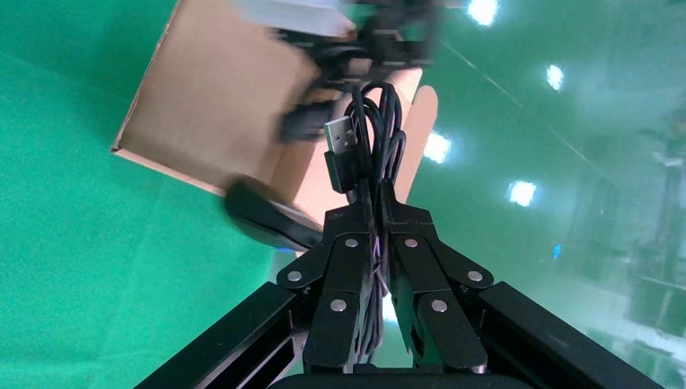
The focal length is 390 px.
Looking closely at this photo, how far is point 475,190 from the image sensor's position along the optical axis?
72.1 centimetres

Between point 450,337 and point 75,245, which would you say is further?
point 75,245

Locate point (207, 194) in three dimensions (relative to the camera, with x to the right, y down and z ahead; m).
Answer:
(-0.151, 0.000, 0.441)

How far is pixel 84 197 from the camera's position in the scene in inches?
14.71

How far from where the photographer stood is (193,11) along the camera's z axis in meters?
0.40

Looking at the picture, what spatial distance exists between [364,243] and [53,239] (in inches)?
14.47

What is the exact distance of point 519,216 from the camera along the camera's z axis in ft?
2.70

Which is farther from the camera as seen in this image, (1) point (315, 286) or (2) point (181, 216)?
(2) point (181, 216)

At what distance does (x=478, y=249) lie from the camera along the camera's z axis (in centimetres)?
74.7

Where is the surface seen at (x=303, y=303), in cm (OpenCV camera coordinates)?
(-1.0, 2.8, 10.1)

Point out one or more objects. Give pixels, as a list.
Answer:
- mouse (265, 215)

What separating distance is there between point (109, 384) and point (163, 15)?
0.38m

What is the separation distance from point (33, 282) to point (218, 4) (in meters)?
0.32

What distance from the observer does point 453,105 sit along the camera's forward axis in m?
0.66

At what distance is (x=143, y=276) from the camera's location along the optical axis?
41.2cm

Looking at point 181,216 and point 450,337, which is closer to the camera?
point 450,337

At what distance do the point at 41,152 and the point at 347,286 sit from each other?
0.37 m

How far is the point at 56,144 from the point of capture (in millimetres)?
356
